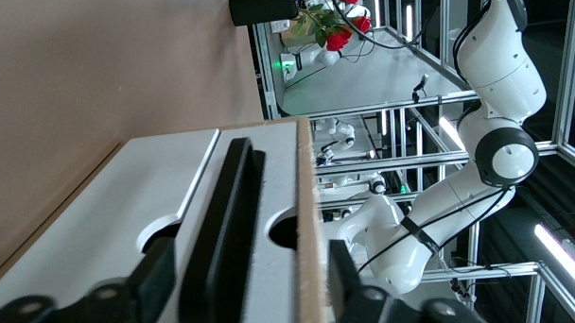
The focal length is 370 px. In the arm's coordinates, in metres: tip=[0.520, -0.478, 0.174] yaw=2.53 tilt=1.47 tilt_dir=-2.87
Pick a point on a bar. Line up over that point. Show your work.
Bar: at (220, 253)
Where the gripper would land: left of the picture
Gap right in the picture ≈ 0.018 m
Gap up in the picture ≈ 0.010 m
Picture right, in the arm's axes = (cos(yaw), sin(yaw)) = (cos(2.53), sin(2.53)) = (-0.819, 0.574)
Picture up, in the arm's axes = (-sin(yaw), cos(yaw)) = (-0.574, -0.819)
Move = gap right * picture right + gap up * picture up = 0.018 * (-0.819, 0.574) + 0.010 * (-0.574, -0.819) = (-0.020, 0.002) m
Goal = tip + move = (0.520, -0.478) + (-0.020, 0.002) = (0.500, -0.476) m
Length of the move = sqrt((-0.020)^2 + 0.002^2) = 0.02010 m
Already lined up (within 0.02 m)? 0.02010 >= 0.02, so no
